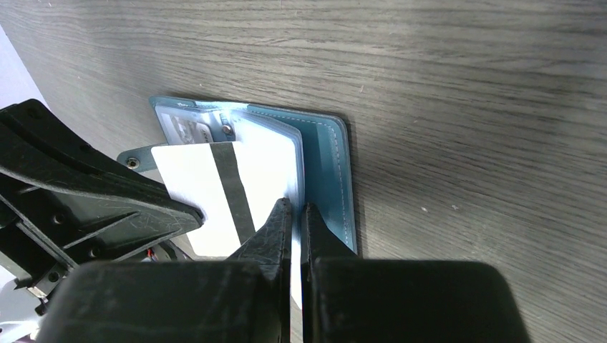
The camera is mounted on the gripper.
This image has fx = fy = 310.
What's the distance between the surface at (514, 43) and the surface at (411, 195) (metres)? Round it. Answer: 0.06
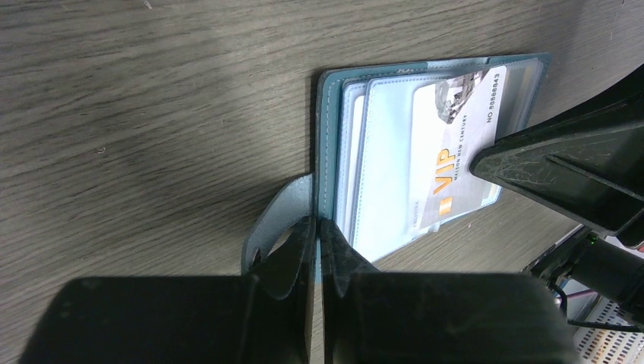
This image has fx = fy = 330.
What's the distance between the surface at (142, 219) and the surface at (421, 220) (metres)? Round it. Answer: 0.14
